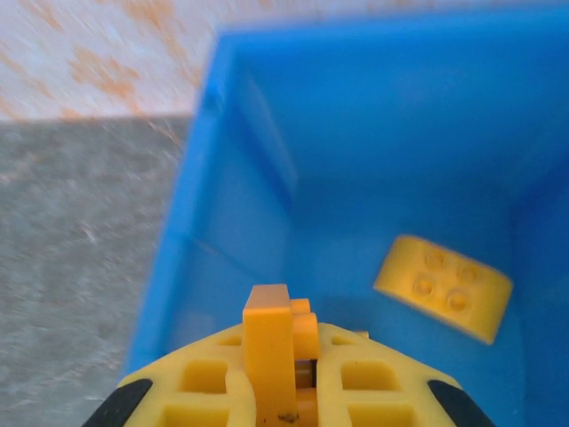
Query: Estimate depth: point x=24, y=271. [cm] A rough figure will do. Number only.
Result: 26
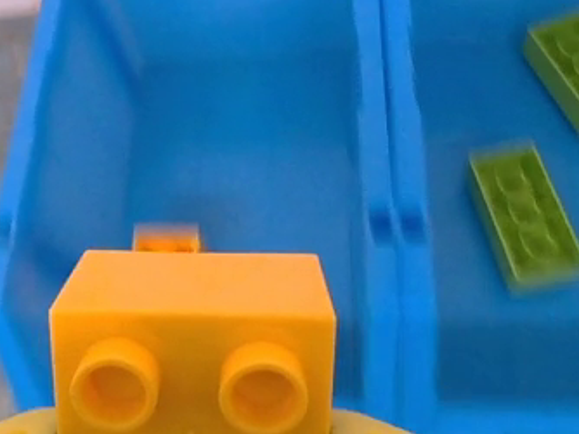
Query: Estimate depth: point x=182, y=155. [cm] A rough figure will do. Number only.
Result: 38
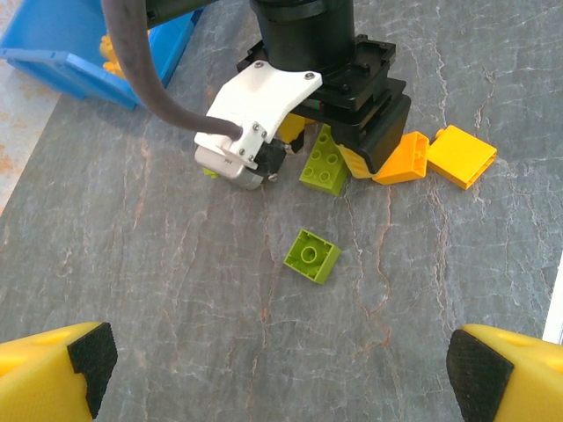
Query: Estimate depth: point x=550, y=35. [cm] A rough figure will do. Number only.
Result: 26
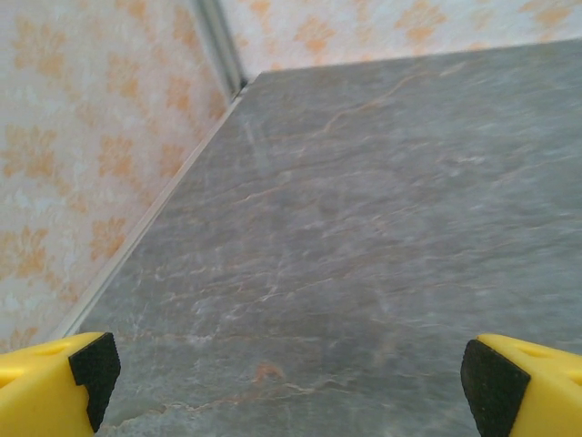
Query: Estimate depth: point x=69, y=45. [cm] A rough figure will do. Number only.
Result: 35
